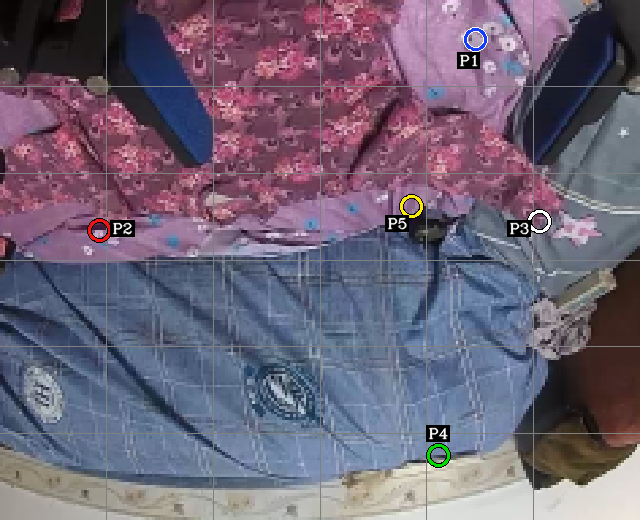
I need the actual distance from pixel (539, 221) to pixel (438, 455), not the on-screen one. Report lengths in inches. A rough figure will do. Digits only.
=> 20
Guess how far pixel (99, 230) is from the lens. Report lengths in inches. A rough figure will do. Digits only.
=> 21
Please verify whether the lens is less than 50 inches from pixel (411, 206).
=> Yes.
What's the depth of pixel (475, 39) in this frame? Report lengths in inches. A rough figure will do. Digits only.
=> 13
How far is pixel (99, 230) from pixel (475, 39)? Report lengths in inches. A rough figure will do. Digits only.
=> 24
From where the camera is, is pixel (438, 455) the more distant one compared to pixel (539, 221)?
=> Yes.
